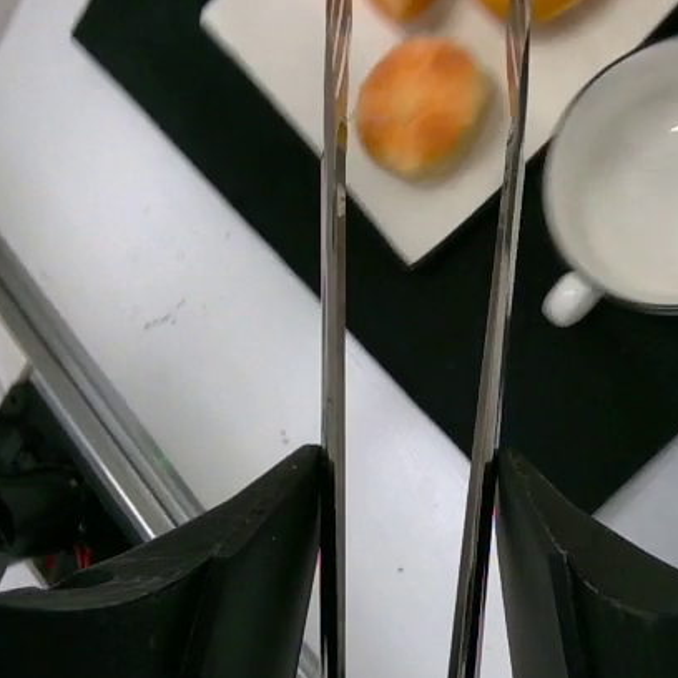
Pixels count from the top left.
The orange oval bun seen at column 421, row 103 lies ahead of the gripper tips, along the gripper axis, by 206 millimeters.
